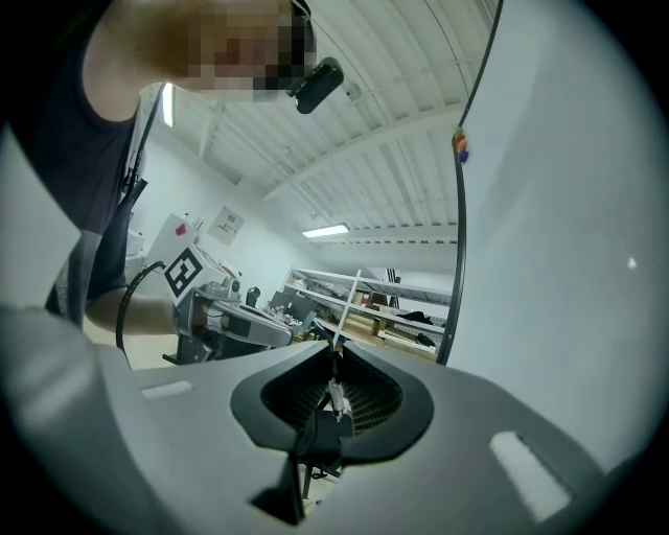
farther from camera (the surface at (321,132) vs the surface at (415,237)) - the surface at (415,237)
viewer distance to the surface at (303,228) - 12.3 feet
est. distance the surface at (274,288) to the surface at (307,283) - 2.7 feet
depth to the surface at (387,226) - 8.5 feet
